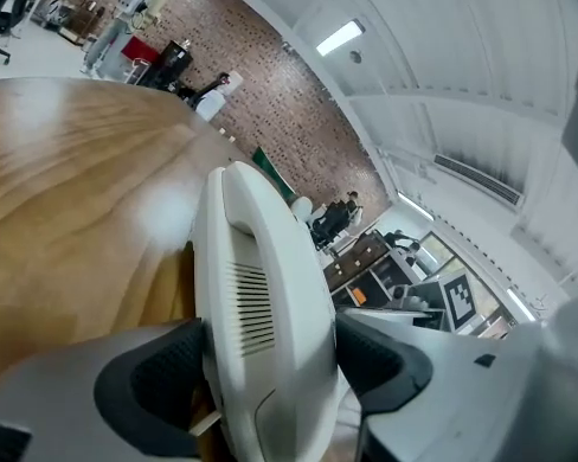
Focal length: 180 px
Prompt: From where this photo was taken, how far away is point [383, 92]?
A. 1.1 m
B. 2.2 m
Response: B.

Prompt: Between point [210, 193] and point [274, 151], which is nearer the lens?
A. point [274, 151]
B. point [210, 193]
Response: B.

Prompt: Which lies at the greater depth: point [334, 152] or point [312, 59]?
A. point [312, 59]
B. point [334, 152]
Response: B.

Prompt: What is the depth value of point [261, 72]?
A. 2.4 m
B. 3.8 m
Response: A.

Prompt: Are the camera and point [172, 250] separated by more than 0.31 m?
A. Yes
B. No
Response: B.

Prompt: Point [172, 250] from point [334, 152], distance?
A. 2.1 m
B. 4.1 m
C. 7.9 m
D. 1.1 m
Response: B.

